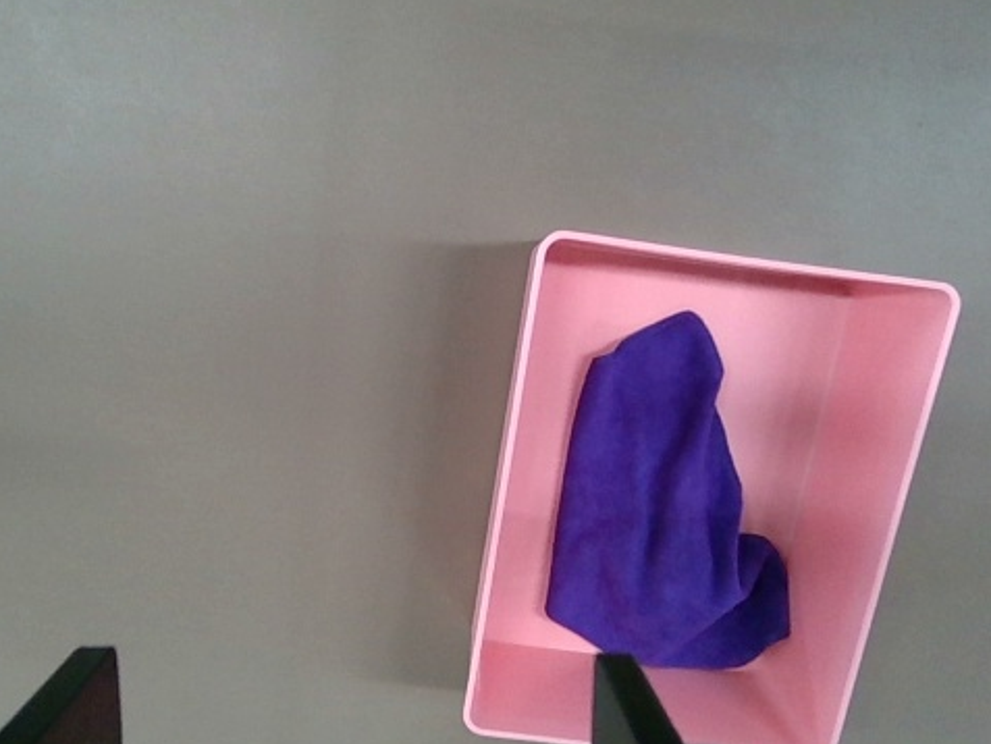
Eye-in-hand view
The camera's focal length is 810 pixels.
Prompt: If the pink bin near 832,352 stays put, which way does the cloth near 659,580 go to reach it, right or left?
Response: right

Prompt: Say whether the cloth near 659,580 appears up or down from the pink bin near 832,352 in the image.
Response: down

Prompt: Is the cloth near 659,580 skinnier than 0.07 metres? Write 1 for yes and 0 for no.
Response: 0

